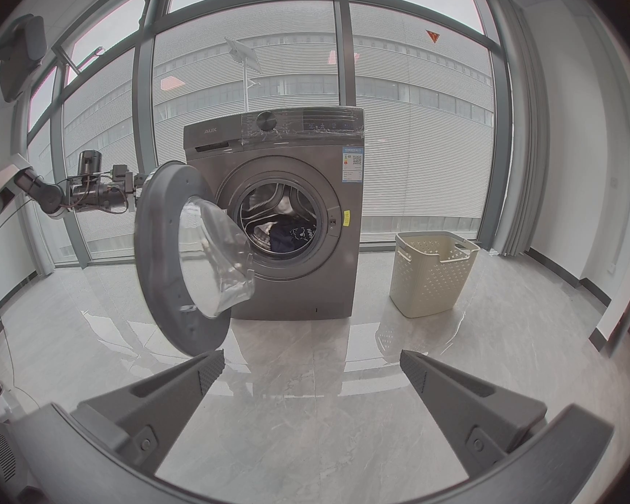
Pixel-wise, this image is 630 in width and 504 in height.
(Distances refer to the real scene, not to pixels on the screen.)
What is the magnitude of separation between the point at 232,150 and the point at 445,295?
1053 millimetres

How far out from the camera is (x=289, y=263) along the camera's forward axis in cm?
71.3

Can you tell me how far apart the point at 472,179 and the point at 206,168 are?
6.520 ft

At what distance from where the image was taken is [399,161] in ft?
4.17

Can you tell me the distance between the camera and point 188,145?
1.615ft

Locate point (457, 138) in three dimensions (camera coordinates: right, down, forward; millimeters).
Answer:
(1155, -926, 1183)

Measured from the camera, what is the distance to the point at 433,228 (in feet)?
5.14

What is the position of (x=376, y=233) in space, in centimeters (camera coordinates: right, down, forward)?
(51.3, -15.9, 154.9)

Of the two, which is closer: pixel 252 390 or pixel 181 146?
pixel 252 390

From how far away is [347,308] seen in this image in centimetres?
81.7

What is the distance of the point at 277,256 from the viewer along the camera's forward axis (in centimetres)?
74.3

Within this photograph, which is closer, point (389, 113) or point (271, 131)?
point (271, 131)

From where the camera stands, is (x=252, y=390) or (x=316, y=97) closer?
(x=252, y=390)

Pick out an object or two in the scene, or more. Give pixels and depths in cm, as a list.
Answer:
- clothes (289, 235): 81.5 cm

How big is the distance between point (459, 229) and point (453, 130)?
35.88 inches

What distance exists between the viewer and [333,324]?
830 millimetres

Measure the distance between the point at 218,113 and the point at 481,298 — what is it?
208.4 cm

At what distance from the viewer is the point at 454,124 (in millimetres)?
1132
